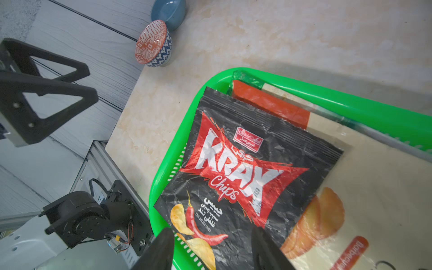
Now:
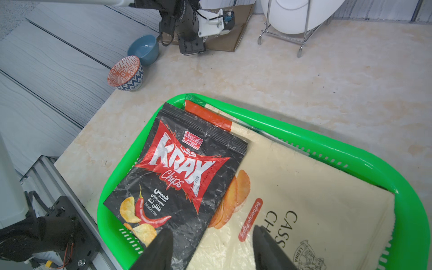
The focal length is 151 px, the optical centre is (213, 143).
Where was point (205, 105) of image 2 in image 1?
[263, 86]
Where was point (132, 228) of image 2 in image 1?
[186, 240]
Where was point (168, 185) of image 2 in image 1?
[220, 195]
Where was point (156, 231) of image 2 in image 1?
[212, 250]
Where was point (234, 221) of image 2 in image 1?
[317, 257]
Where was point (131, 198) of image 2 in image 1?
[180, 205]
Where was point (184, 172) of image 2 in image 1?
[239, 180]
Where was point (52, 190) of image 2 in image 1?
[108, 174]
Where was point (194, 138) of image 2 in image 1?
[250, 137]
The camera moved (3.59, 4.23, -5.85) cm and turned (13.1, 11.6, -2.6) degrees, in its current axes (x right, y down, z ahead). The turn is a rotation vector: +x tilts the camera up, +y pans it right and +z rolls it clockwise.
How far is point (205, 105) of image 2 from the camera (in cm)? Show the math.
In image 1: (263, 86)
Lens distortion: small
Without the rotation = (263, 86) rotated by (-13.1, -11.6, 2.6) degrees = (230, 126)
Disparity in x = 230 − 205 = 25 px
Pixels from centre = 230 − 213 = 17 px
Depth = (focal length × move right − pixels from centre × move ahead) ÷ disparity = (151 × 3.59 − 17 × (-5.85)) ÷ 25 = (542.09 − (-99.45)) ÷ 25 = 641.54 ÷ 25 = 25.7 cm
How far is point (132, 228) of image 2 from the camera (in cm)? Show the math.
In image 1: (186, 240)
Lens distortion: small, but non-square pixels can throw off triangulation
Depth ≈ 21.3 cm
